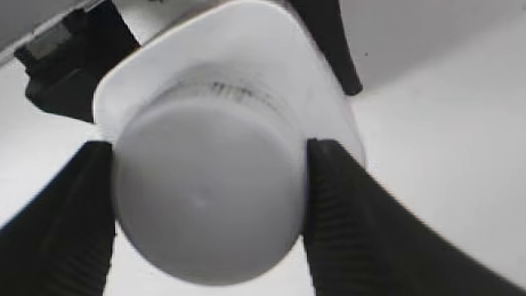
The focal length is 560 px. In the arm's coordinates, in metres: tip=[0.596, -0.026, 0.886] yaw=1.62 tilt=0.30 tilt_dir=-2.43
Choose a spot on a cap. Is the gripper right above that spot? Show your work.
Cap: pixel (207, 197)
Spot straight below the gripper: (211, 183)
Gap right in the picture ≈ 0.003 m
Gap up in the picture ≈ 0.007 m, ignoring height (the point only appears below the landing spot because of the viewpoint)
Picture right, in the arm's axes = (cos(yaw), sin(yaw)) = (cos(1.62), sin(1.62)) = (-0.049, 0.999)
Picture up, in the arm's axes = (-sin(yaw), cos(yaw)) = (-0.999, -0.049)
Move = gap right · picture right + gap up · picture up = 0.003 · (-0.049, 0.999) + 0.007 · (-0.999, -0.049) = (-0.007, 0.003) m
New position = tip + move = (0.596, -0.026) + (-0.007, 0.003) = (0.589, -0.023) m
Length of the move = √((-0.007)² + 0.003²) = 0.008 m
Lined up (within 0.02 m)? 0.008 < 0.02, so yes
